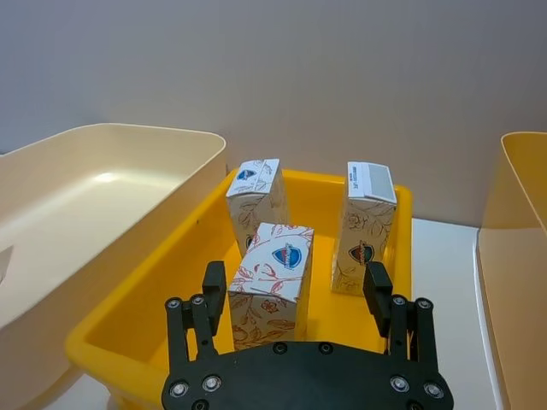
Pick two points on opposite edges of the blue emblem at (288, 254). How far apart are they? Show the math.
Real size: about 1.4 cm
Opposite edges: (280, 248), (299, 263)
Apparent size = sqrt((299 - 280)^2 + (263 - 248)^2) = 24 px
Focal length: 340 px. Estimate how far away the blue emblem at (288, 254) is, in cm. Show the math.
Distance = focal length * real size / apparent size = 340 * 1.4 / 24 = 19.8 cm
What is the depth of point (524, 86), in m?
0.300
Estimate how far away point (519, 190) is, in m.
0.223
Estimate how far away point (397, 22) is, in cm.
30.7
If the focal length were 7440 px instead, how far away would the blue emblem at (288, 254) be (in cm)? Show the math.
Distance = focal length * real size / apparent size = 7440 * 1.4 / 24 = 434.0 cm
